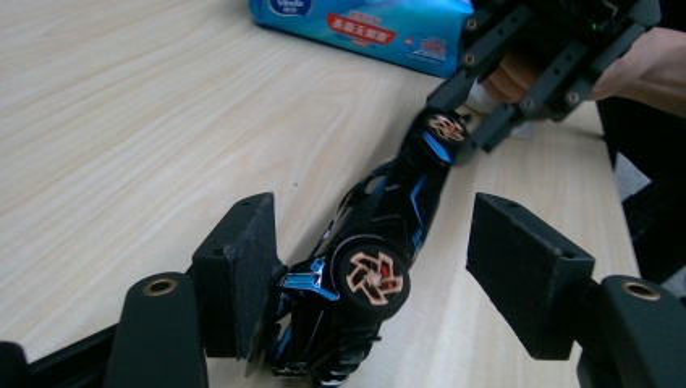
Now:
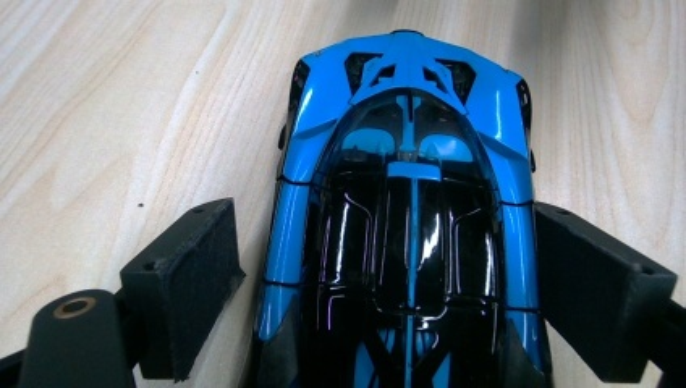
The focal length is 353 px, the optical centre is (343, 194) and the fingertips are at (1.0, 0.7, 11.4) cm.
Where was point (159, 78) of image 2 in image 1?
[306, 129]
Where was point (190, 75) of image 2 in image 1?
[323, 133]
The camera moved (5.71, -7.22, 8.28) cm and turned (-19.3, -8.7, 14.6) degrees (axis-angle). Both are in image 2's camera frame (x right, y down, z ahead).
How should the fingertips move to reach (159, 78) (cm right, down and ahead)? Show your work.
Same point in image 1: (306, 129)
Lens distortion: small
Without the rotation = (306, 129) rotated by (19.3, 8.7, -14.6) degrees = (325, 1)
Disparity in x = 325 - 159 = 166 px
Pixels from centre = 325 - 343 = -18 px
Depth = (focal length * move right - pixels from centre * move ahead) / disparity = (353 * 5.71 - (-18) * 8.28) / 166 = (2015.63 - (-149.04)) / 166 = 2164.67 / 166 = 13.0 cm
Right of the camera = (x - centre x) * depth / focal length = (159 - 343) * 13.0 / 353 = -6.8 cm
Down from the camera = (y - centre y) * depth / focal length = (78 - 194) * 13.0 / 353 = -4.3 cm
From the fingertips = (right, down, depth) - fingertips = (-6.8, -4.3, 13.0) - (1.0, 0.7, 11.4) = (-7.8, -5.0, 1.6) cm
Between the fingers? no
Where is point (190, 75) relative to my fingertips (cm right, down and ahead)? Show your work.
Same point in image 1: (323, 133)
Lens distortion: small
Without the rotation = (323, 133) rotated by (19.3, 8.7, -14.6) degrees = (344, 0)
Disparity in x = 344 - 190 = 154 px
Pixels from centre = 344 - 343 = 1 px
Depth = (focal length * move right - pixels from centre * move ahead) / disparity = (353 * 5.71 - 1 * 8.28) / 154 = (2015.63 - 8.28) / 154 = 2007.35 / 154 = 13.0 cm
Right of the camera = (x - centre x) * depth / focal length = (190 - 343) * 13.0 / 353 = -5.6 cm
Down from the camera = (y - centre y) * depth / focal length = (75 - 194) * 13.0 / 353 = -4.4 cm
From the fingertips = (right, down, depth) - fingertips = (-5.6, -4.4, 13.0) - (1.0, 0.7, 11.4) = (-6.6, -5.1, 1.6) cm
Between the fingers? no
